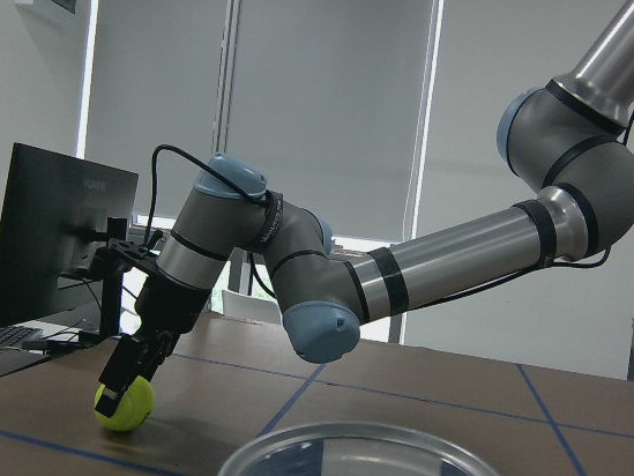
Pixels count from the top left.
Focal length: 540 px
(1) what is distance of the point at [486, 97] to the camera
Solution: about 237.5 cm
(2) What's the depth of the point at [565, 131] in this frame?
Solution: about 60.4 cm
(3) Which one is more distant from the lens: the point at [231, 212] or the point at [365, 12]?
Solution: the point at [365, 12]
(4) What is the depth value of the point at [423, 28]?
Solution: about 247.4 cm
(5) which one is more distant the point at [381, 403] or the point at [561, 466]
Solution: the point at [381, 403]
(6) What's the as-the-crow-flies distance from the point at [565, 131] to the point at [486, 97]?
Solution: about 190.1 cm
(7) Straight-line distance, the point at [561, 466] to the point at [423, 28]?
Solution: about 219.7 cm
